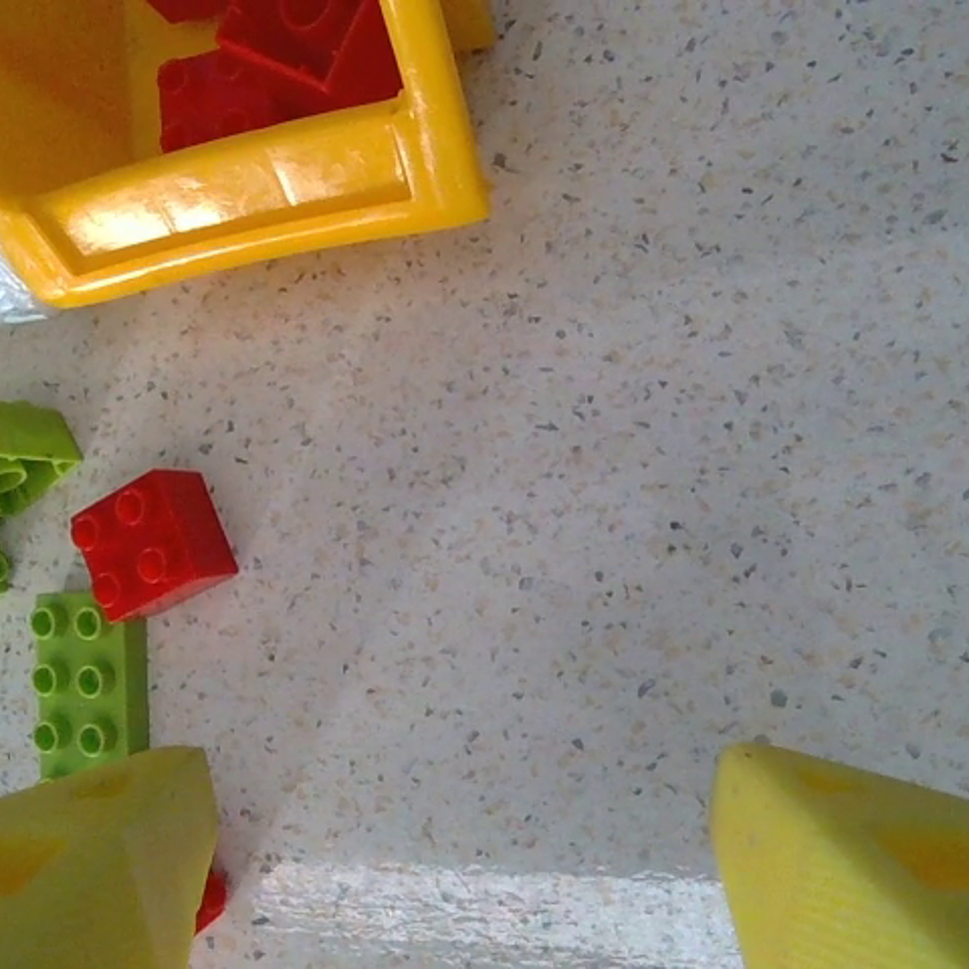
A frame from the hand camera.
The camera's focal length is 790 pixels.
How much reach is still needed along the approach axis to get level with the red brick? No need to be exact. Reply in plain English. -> Projected onto the approach axis, the distance from the fingertips to the red brick comes to 4 inches.
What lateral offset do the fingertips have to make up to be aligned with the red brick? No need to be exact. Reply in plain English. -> The horizontal offset in the image from the tool tip to the red brick is 3 inches left.
